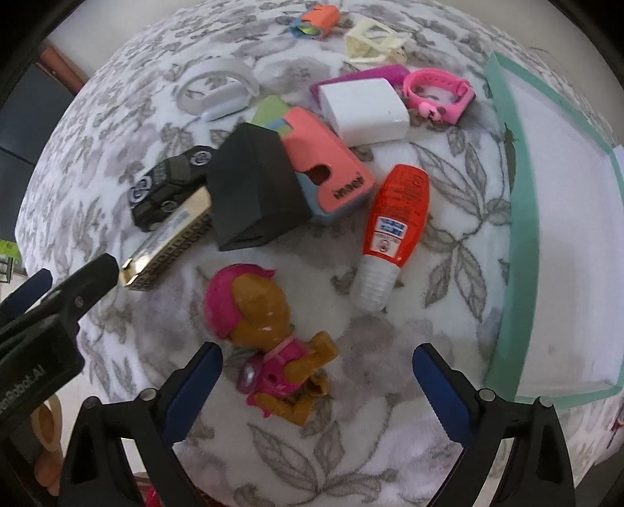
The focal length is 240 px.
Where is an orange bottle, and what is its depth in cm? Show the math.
Pixel: (394, 218)
Opposite edges: (366, 230), (415, 248)
Size in the image = sqrt((415 - 366)^2 + (248 - 230)^2) = 52 px
Actual size ≈ 2.5 cm
Distance from the camera = focal length * actual size / size in the image = 240 * 2.5 / 52 = 11.5 cm
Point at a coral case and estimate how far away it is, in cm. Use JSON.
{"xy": [327, 167], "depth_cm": 11.1}
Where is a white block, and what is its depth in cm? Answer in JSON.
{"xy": [364, 105], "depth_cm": 10.6}
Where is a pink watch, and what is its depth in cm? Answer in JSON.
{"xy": [436, 95], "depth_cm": 13.0}
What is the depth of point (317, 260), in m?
0.12
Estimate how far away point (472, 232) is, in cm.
11.9
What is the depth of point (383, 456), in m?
0.11
